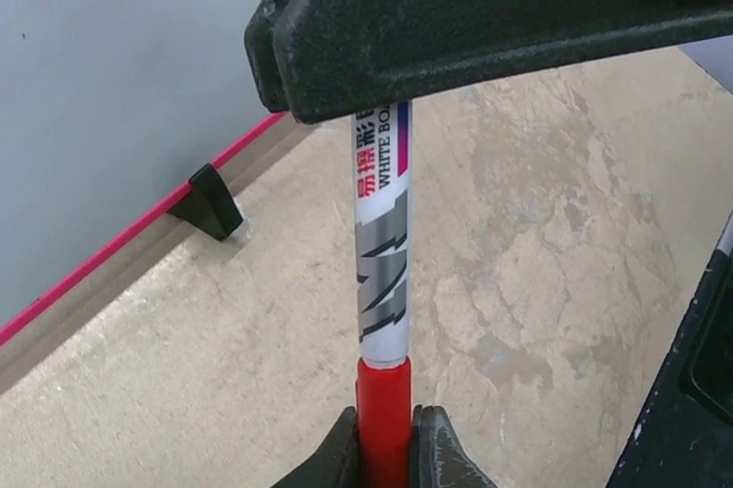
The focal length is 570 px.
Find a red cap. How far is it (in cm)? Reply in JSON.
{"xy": [385, 405], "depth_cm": 11.2}
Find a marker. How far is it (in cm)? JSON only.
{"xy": [381, 126], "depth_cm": 9.1}
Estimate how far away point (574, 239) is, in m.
0.359
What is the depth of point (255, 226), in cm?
28.0
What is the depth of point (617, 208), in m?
0.387
